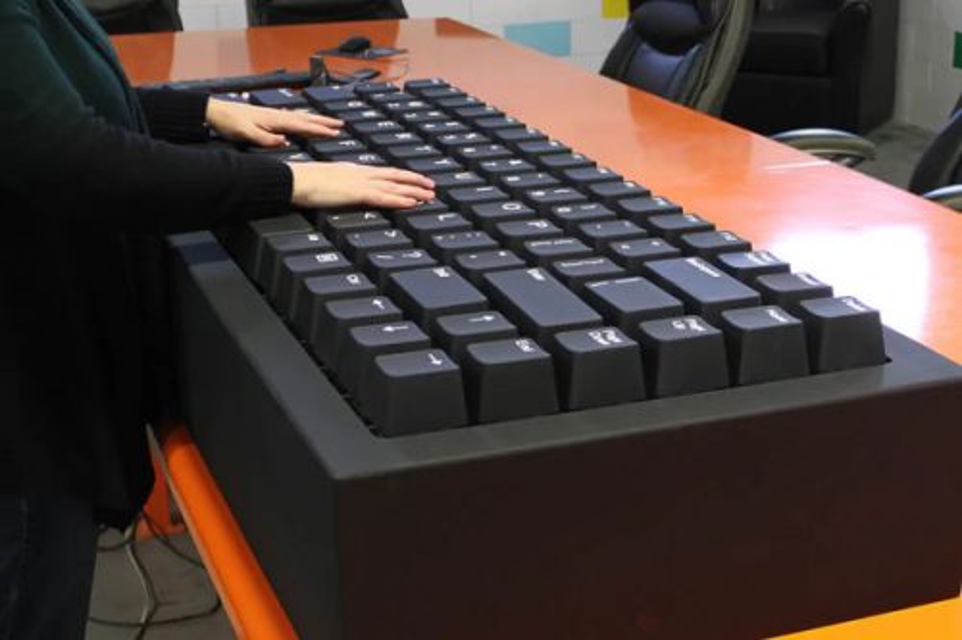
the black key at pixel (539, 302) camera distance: 2.20 m
